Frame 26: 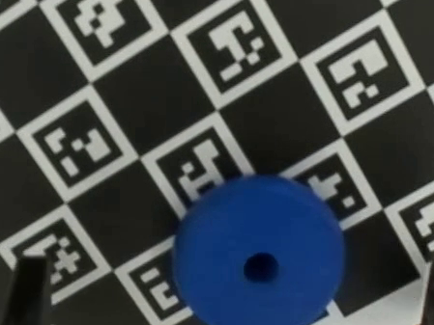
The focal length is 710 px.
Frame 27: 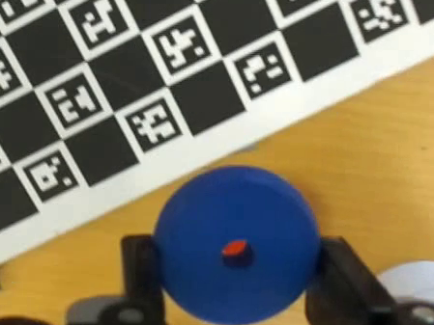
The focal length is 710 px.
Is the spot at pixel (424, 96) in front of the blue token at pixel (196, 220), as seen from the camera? no
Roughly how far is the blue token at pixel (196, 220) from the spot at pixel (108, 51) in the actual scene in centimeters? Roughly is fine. That's roughly 9 cm.
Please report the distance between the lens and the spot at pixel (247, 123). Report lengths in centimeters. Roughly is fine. Estimated at 24 cm.
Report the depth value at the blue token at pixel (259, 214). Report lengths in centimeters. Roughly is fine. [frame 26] Roughly 15 cm.
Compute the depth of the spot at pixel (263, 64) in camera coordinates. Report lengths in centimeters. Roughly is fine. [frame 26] Around 16 cm.
